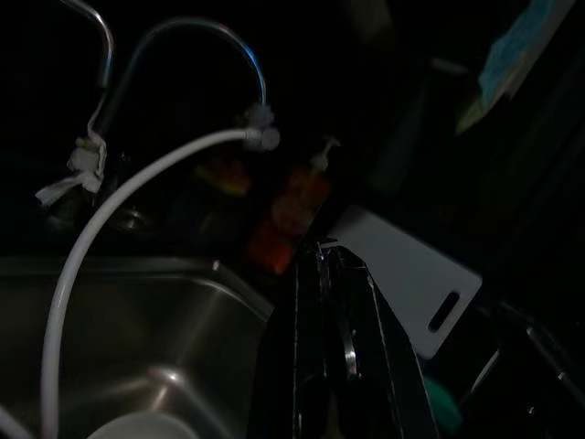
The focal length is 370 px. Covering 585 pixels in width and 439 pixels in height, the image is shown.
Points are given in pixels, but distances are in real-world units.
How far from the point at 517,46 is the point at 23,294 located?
67.4cm

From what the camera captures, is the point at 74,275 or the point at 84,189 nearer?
the point at 74,275

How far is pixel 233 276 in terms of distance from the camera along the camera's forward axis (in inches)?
24.43

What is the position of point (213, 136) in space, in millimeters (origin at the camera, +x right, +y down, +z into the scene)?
(-86, -83, 401)

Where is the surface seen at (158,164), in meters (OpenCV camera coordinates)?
(-0.129, -0.048, 0.357)

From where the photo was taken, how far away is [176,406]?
0.541 meters

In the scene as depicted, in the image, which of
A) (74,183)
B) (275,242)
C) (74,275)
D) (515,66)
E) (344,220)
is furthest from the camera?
(344,220)

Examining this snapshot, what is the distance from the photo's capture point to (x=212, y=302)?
581 mm

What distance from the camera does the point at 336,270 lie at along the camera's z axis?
8.5cm

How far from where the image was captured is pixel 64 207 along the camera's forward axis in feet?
1.356

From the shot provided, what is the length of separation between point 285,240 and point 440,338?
0.343m

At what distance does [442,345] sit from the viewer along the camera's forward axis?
0.689 meters

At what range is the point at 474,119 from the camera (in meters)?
0.566

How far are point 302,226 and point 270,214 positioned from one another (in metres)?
0.061

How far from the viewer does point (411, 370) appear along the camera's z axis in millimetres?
65

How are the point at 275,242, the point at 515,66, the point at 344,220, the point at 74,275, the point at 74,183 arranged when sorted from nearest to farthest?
the point at 74,275
the point at 74,183
the point at 515,66
the point at 275,242
the point at 344,220

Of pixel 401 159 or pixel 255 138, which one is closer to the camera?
pixel 255 138

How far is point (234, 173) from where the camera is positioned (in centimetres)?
61.5

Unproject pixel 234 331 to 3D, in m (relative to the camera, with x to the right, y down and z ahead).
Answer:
(-0.092, 0.180, 0.574)

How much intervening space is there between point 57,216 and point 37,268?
69 millimetres

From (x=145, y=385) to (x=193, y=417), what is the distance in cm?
8.3

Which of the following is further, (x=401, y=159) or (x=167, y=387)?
(x=401, y=159)

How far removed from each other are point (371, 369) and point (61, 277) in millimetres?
299
